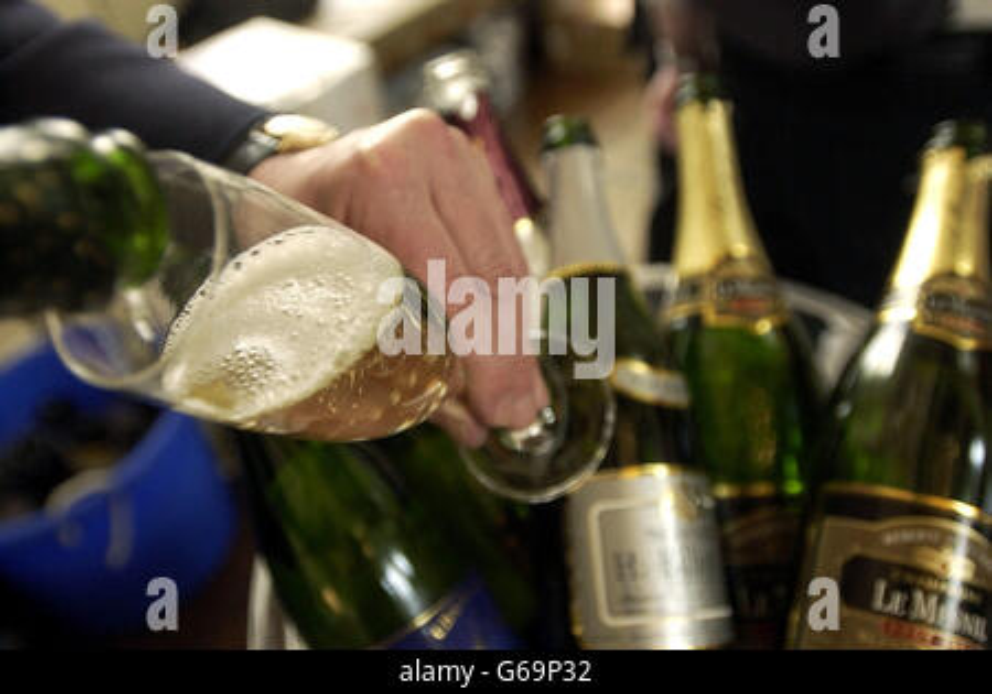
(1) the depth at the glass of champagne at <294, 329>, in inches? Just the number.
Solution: 14.5
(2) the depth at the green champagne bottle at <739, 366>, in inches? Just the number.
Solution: 25.3
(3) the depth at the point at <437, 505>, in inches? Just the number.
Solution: 23.6
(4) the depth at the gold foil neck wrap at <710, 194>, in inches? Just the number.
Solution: 24.5
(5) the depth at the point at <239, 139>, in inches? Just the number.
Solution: 16.1
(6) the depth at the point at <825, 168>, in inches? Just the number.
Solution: 28.8
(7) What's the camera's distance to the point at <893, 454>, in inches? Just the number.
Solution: 21.3
